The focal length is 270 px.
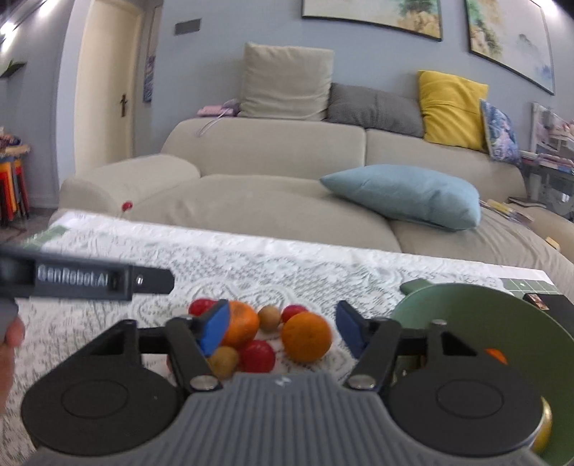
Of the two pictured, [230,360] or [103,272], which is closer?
[103,272]

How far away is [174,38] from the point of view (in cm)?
118.4

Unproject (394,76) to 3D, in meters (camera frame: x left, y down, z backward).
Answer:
(-0.577, -0.864, -1.127)

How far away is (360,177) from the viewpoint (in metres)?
0.696

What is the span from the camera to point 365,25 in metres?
1.037

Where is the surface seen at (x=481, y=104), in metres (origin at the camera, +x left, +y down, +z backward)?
(-1.035, -0.721, -0.983)

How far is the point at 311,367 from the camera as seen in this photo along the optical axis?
0.222 meters

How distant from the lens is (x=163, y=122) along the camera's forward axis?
4.516 ft

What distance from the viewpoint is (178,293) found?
31.5 centimetres

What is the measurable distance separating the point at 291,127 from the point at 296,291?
1001 mm

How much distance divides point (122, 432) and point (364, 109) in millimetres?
1329

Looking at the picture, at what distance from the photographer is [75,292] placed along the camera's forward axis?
0.083 metres

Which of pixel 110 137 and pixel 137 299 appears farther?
pixel 110 137

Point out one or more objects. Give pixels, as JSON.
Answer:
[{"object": "lace tablecloth", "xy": [323, 265]}]

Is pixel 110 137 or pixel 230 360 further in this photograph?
pixel 110 137

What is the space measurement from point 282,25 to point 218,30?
0.366 metres

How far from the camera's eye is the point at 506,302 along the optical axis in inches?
7.29

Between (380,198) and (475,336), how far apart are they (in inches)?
20.10
